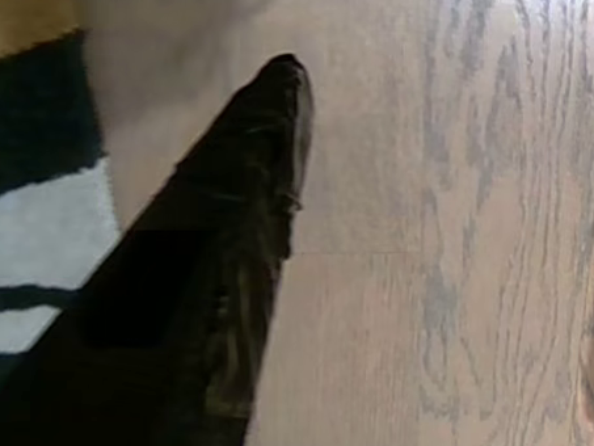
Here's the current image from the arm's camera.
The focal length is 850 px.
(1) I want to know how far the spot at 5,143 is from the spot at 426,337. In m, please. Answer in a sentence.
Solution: The distance of the spot at 5,143 from the spot at 426,337 is about 0.327 meters.
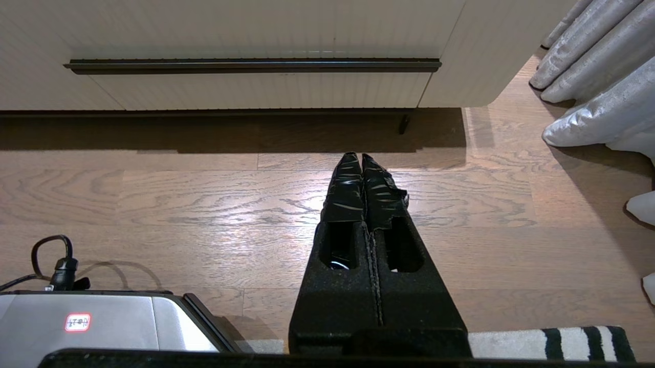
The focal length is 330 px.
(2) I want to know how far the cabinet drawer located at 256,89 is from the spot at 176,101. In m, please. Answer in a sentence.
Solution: The distance of the cabinet drawer located at 256,89 from the spot at 176,101 is about 0.172 meters.
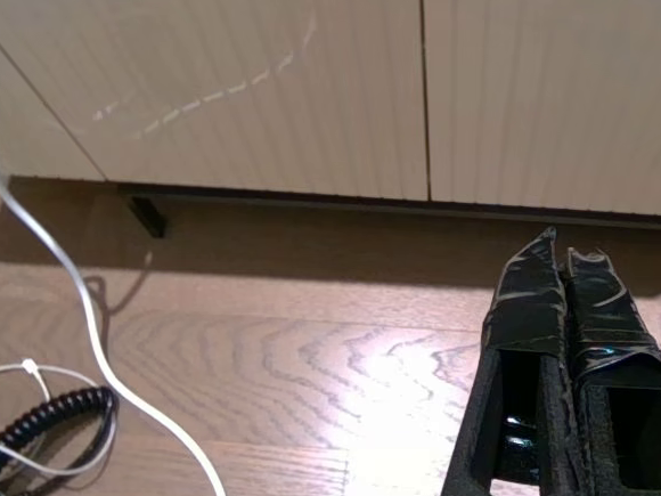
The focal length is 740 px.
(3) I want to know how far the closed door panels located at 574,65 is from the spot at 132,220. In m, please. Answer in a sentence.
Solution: The distance of the closed door panels located at 574,65 from the spot at 132,220 is about 0.546 meters.
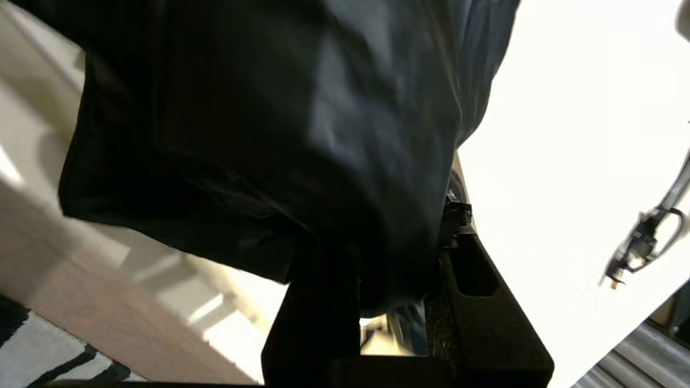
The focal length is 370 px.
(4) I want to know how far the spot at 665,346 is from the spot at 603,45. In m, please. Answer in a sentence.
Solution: The distance of the spot at 665,346 from the spot at 603,45 is about 0.662 meters.
